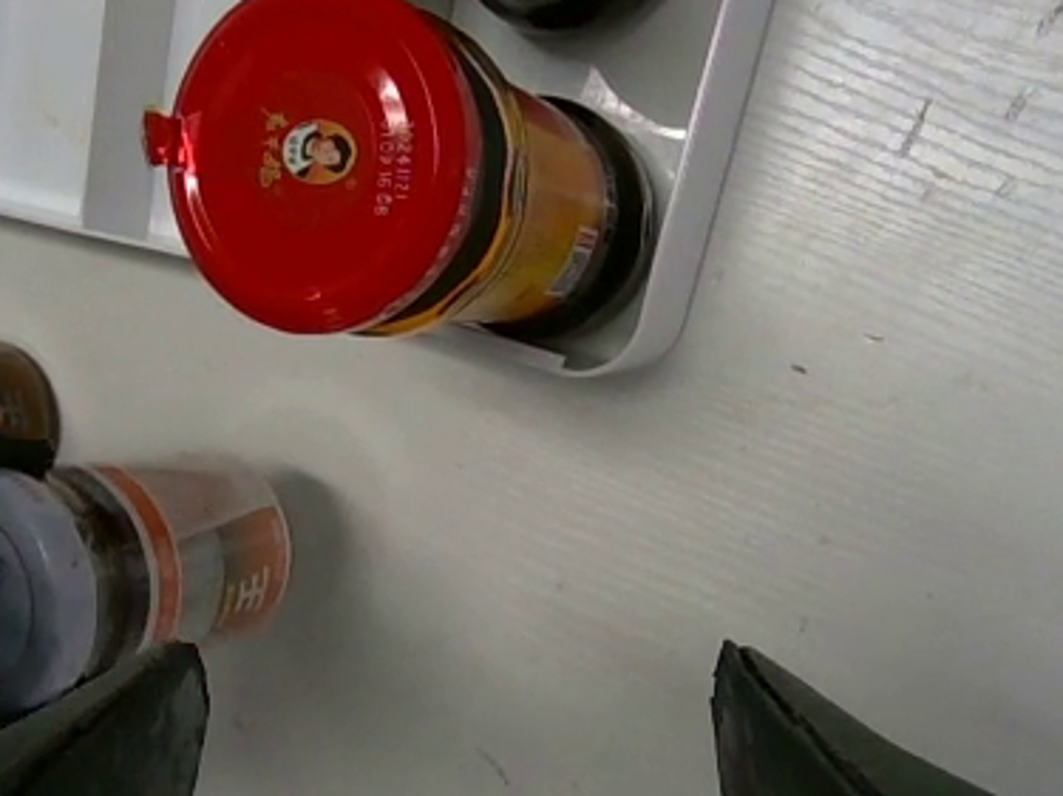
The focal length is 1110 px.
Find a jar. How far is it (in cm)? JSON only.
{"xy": [369, 188], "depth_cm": 20.3}
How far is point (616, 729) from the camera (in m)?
0.353
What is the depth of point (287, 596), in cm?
39.3
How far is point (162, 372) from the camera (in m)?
0.397
